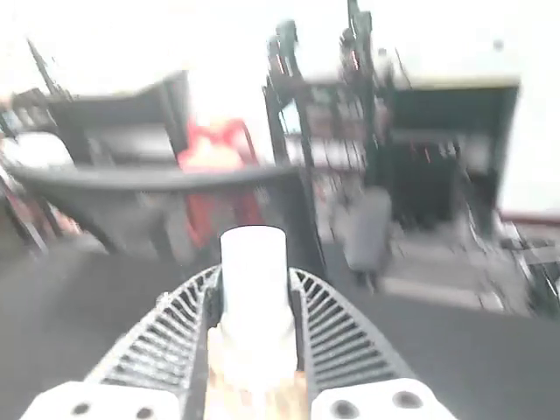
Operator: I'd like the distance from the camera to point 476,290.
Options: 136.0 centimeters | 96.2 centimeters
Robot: 136.0 centimeters
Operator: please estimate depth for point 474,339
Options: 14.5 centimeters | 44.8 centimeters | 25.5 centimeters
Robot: 44.8 centimeters
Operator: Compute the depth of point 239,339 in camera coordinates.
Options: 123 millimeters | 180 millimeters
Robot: 123 millimeters
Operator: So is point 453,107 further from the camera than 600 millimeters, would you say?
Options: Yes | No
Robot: Yes
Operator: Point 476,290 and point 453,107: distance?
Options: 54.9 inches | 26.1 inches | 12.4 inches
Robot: 26.1 inches
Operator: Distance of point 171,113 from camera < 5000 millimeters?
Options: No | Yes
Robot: Yes
